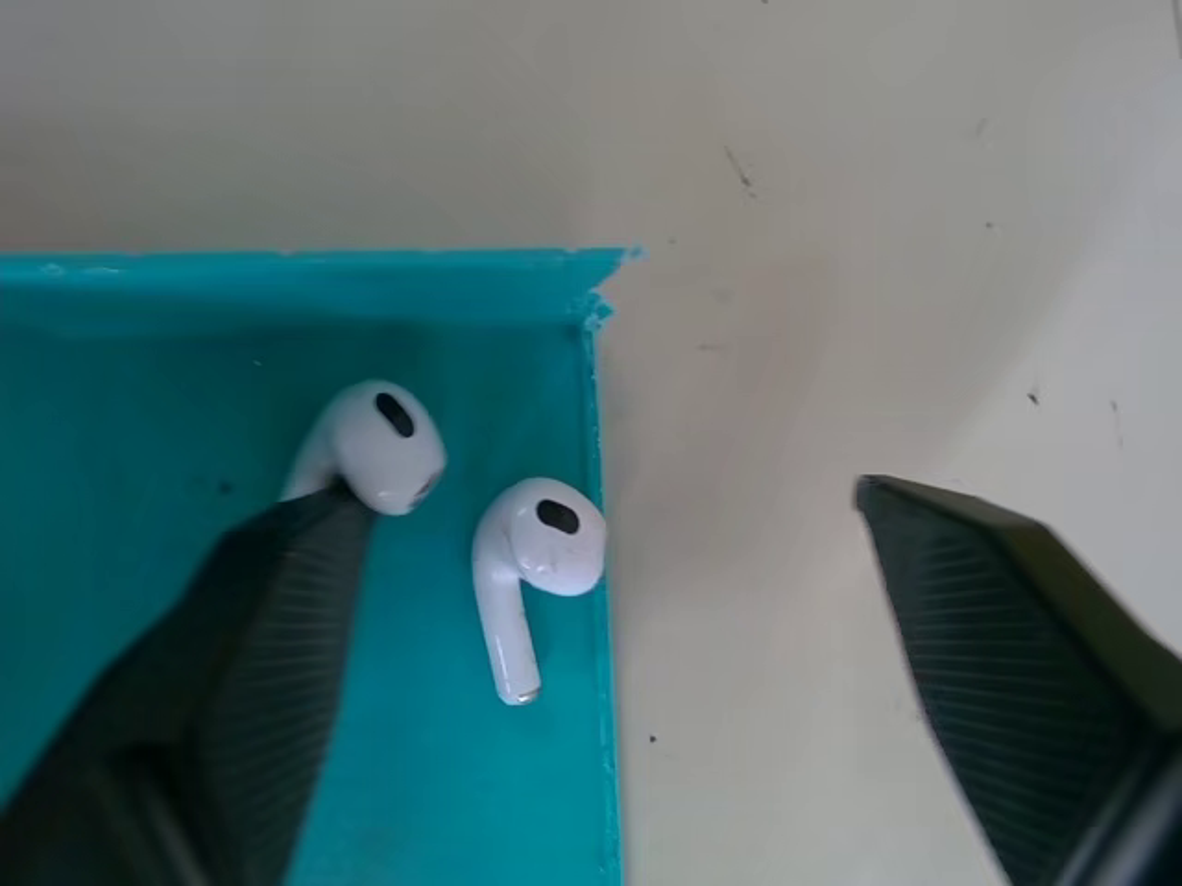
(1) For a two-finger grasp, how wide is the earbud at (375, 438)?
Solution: The width across the earbud at (375, 438) works out to 1.8 cm.
